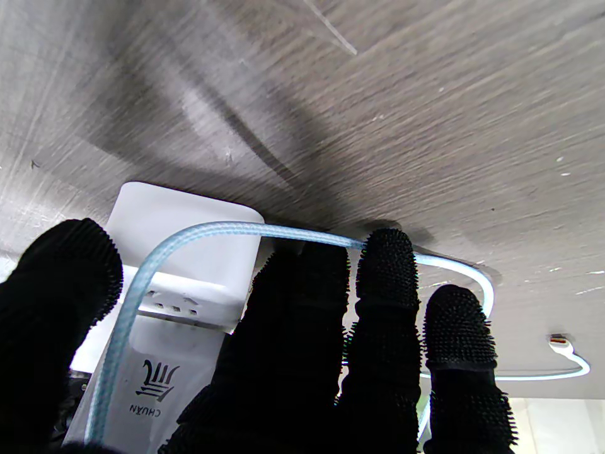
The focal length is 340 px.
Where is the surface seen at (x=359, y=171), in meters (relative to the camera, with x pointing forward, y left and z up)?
(0.096, -0.015, 0.015)

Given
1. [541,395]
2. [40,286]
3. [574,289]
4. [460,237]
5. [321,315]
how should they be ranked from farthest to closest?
[541,395], [574,289], [460,237], [321,315], [40,286]

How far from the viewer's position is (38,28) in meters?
0.067

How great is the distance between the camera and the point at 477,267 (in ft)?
0.455

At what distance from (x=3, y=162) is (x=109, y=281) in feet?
0.229

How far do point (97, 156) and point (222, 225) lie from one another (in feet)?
0.146

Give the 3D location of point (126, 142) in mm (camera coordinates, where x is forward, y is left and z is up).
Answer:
(95, 49, 24)

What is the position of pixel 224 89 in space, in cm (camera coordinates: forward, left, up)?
(7.7, 1.7, 3.0)

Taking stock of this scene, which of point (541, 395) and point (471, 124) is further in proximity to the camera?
point (541, 395)

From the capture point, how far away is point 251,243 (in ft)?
0.334

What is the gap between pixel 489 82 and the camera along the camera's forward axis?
0.070 m

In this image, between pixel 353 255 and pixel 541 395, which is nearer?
pixel 353 255

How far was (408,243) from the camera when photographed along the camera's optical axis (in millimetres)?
106

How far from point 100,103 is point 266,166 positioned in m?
0.044

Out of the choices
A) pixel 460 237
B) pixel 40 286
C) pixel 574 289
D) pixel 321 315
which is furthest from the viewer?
pixel 574 289

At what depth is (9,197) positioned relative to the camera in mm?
130

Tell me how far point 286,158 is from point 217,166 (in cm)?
2.1

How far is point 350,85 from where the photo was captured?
7.3cm

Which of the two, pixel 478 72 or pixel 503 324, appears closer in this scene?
pixel 478 72

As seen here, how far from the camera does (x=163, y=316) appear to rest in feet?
0.376

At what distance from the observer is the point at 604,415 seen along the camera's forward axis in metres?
0.385
